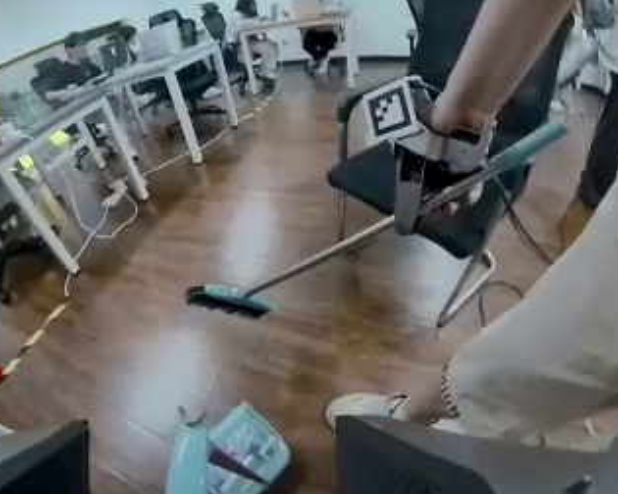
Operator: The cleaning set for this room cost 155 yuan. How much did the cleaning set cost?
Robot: 155 yuan
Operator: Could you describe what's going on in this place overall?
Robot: This looks like an office or lab with a dark wooden floor, where someone in light trousers is using a hand-held device with a square black-and-white marker to hold a long-handled broom. A teal dustpan lies on the floor near their foot, with a black chair beside them. In the background, several people sit at white-legged tables, and cables run along the floor.
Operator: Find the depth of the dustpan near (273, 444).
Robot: Roughly 0.7 m
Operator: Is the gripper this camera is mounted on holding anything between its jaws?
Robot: No, its jaws look empty.
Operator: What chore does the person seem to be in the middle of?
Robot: Sweeping the floor.
